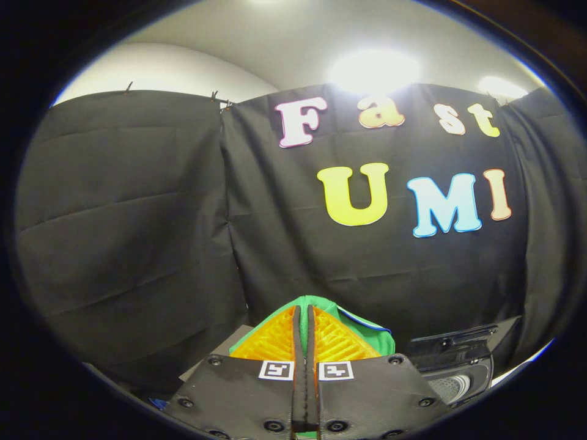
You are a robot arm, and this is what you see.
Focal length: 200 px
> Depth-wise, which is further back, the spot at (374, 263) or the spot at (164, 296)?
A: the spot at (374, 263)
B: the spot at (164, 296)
A
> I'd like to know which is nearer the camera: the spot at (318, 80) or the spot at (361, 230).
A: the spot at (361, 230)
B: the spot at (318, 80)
A
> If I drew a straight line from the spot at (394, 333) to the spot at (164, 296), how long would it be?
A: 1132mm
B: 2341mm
A
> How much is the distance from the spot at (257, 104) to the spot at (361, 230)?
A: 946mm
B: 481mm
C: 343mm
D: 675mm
A
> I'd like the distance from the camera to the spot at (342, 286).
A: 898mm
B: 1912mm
A
